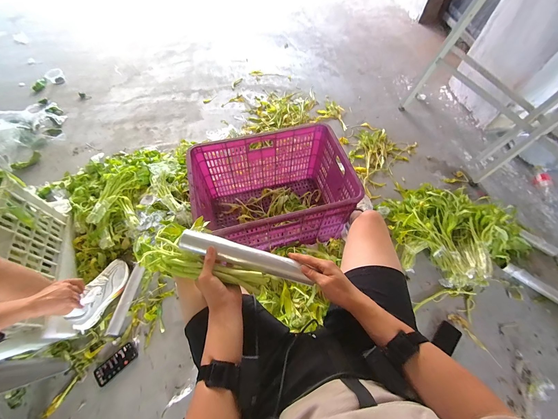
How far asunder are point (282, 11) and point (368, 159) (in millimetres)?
1864

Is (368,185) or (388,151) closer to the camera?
(368,185)

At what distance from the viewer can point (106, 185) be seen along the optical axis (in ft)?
3.86

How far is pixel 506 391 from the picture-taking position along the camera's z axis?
0.88m

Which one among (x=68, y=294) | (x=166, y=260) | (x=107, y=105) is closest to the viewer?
(x=166, y=260)

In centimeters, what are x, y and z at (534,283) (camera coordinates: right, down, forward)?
(109.7, 31.9, 102.9)

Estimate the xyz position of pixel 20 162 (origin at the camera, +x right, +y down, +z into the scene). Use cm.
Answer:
(-145.6, -26.4, 136.2)

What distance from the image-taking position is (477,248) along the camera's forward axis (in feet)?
3.25

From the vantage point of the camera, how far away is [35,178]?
52.81 inches

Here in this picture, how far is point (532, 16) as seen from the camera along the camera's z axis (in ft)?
3.76

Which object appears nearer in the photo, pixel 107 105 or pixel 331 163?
pixel 331 163

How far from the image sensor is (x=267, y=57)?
6.465 ft

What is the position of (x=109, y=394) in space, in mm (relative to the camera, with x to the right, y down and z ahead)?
(-620, 678, 884)

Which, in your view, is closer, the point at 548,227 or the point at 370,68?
the point at 548,227

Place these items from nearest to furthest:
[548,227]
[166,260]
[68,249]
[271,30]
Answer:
[166,260] → [68,249] → [548,227] → [271,30]

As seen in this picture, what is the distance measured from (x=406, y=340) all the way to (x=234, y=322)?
305 mm

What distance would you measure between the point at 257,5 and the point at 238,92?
1191 mm

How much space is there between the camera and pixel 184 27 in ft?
6.92

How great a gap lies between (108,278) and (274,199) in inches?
32.26

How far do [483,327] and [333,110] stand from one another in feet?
4.63

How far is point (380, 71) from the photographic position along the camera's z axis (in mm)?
1841

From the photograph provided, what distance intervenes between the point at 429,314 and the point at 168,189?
52.28 inches

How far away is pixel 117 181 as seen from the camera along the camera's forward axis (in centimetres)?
118.3
